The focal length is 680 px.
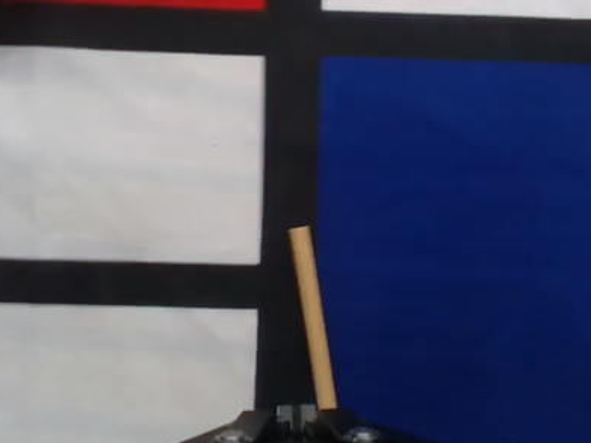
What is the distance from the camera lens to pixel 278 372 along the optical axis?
322mm

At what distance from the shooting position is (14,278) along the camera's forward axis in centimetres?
31.8

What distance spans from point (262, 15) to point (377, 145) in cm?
8.0

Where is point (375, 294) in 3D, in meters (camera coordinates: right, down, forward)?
(0.038, 0.034, 0.322)

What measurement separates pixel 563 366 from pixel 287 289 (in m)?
0.14

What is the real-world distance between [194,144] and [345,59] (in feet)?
0.26

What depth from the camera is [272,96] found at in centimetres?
31.8

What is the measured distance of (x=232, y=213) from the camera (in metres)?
0.32

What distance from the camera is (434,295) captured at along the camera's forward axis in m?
0.32

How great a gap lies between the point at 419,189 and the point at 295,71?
0.08 meters

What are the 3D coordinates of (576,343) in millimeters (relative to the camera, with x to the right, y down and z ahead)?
(134, 58, 324)

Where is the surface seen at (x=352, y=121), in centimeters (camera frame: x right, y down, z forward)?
(2.7, -4.7, 31.9)

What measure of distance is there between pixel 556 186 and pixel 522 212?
0.02 metres

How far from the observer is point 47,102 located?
1.038ft

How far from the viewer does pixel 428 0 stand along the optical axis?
318 millimetres

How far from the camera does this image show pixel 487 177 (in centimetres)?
32.1

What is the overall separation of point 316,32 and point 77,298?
0.544 ft

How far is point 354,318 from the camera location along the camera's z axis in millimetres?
322
